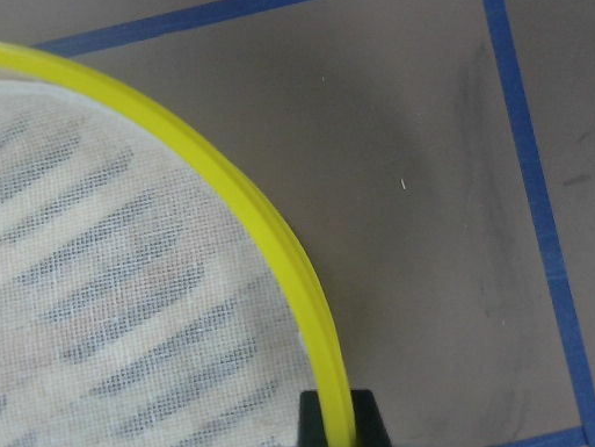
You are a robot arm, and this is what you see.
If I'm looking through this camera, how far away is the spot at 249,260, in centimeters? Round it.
17 centimeters.
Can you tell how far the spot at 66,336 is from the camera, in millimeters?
174 millimeters.
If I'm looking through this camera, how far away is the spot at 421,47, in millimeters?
254 millimeters.
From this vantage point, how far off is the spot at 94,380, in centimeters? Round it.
17 centimeters.
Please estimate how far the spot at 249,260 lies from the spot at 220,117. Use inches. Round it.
4 inches.
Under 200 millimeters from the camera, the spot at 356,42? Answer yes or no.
No.
